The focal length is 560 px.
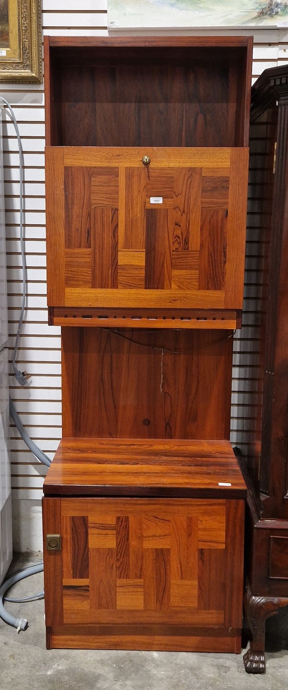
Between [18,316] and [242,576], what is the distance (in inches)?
55.6

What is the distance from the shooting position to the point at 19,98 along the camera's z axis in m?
2.34

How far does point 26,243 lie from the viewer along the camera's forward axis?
8.04 feet

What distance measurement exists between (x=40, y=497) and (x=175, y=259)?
1338 mm

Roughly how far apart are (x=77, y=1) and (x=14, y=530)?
233cm

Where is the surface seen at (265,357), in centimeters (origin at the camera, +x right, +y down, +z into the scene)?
(41, 4, 191)

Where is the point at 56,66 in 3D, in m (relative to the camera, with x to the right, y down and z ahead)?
(-0.33, -1.05, 2.11)

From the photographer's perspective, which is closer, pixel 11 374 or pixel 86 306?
pixel 86 306

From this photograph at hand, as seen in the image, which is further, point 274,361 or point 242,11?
point 242,11

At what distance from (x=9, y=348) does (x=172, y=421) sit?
806 mm

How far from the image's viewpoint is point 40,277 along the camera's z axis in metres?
2.47

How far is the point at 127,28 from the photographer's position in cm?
225

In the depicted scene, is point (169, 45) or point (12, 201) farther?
point (12, 201)

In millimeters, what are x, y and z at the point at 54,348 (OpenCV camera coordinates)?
(-404, 15, 2516)

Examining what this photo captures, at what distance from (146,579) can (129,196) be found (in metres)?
1.35

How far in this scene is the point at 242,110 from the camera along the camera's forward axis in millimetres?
1990

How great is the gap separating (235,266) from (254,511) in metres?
0.87

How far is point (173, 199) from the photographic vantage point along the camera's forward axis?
1.93 meters

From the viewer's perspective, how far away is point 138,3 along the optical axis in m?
2.23

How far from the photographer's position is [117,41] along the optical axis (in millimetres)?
1928

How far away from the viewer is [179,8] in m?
2.23
